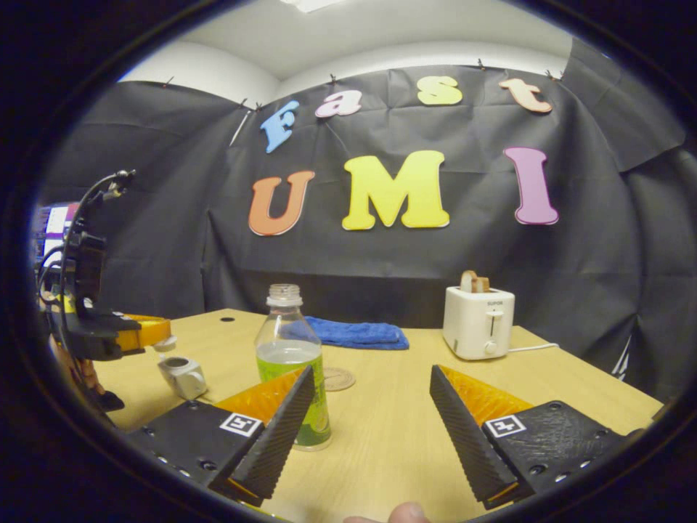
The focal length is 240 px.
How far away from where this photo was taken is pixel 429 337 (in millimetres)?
589

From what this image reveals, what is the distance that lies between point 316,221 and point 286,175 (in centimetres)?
34.9

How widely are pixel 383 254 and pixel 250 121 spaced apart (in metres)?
1.478

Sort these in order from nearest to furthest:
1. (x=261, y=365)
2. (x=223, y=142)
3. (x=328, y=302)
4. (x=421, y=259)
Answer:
1. (x=261, y=365)
2. (x=421, y=259)
3. (x=328, y=302)
4. (x=223, y=142)

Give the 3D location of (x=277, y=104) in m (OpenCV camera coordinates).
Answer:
(-0.520, -1.187, 1.181)

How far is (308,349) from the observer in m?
0.183

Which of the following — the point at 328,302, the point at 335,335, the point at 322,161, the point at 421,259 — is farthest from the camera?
the point at 322,161

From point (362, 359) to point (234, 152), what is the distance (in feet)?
4.808

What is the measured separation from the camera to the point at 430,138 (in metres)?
0.719

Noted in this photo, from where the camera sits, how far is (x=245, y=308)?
3.112 feet

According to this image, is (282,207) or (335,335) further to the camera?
(282,207)

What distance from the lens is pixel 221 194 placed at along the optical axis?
112.6 centimetres

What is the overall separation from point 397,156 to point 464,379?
83.3 cm

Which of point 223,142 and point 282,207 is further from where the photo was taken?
point 223,142

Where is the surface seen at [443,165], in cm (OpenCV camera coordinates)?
(30.6, -36.7, 67.4)

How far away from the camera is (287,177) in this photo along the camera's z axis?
0.961m

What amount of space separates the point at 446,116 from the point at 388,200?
1.652ft

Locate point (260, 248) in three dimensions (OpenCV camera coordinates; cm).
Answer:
(-37.3, -6.5, 93.3)

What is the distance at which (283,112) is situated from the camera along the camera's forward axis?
1126mm

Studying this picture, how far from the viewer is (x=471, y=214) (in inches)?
23.91

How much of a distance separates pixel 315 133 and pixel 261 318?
95.5cm

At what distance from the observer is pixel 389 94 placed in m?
0.842

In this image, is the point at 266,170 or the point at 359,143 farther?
the point at 266,170
